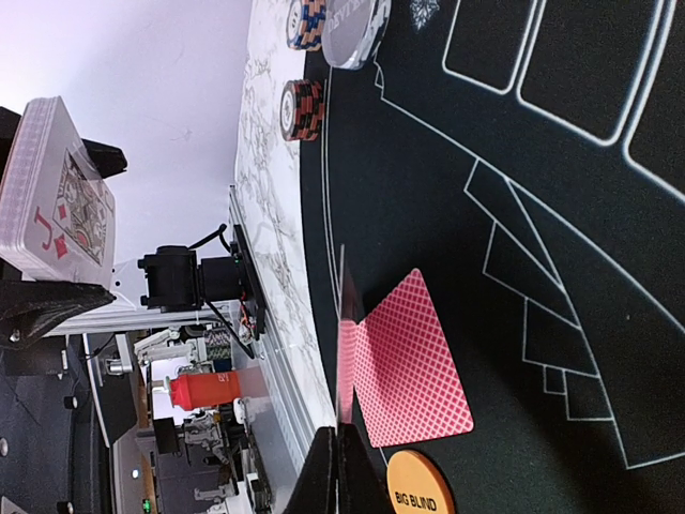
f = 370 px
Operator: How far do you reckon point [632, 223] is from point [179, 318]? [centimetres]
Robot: 88.9
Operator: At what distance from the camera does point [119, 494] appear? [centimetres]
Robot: 382.8
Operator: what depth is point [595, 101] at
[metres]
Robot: 0.064
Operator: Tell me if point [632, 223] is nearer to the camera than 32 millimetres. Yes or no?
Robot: no
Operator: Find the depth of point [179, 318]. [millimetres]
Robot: 820
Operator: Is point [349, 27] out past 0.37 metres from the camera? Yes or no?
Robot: no
